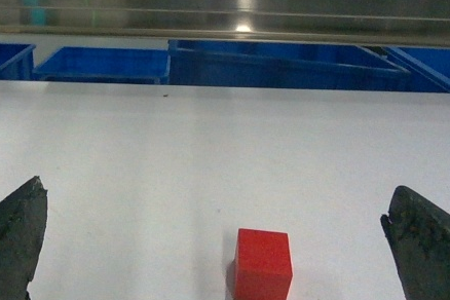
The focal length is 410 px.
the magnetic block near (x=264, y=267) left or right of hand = right
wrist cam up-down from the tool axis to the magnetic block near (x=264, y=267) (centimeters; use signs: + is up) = -16
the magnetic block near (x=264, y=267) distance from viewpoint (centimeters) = 27
